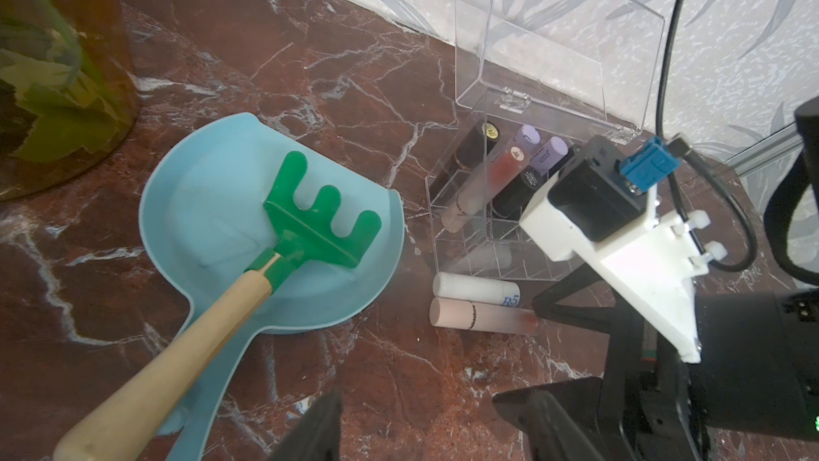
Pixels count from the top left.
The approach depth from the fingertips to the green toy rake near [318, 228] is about 13.1 centimeters.
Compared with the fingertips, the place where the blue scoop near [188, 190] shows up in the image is higher.
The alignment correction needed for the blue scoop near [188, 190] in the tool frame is 15.1 centimeters to the left and 0.9 centimeters up.
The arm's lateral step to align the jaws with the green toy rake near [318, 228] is 7.4 centimeters to the left.
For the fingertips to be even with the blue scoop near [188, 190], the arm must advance 13.1 centimeters.
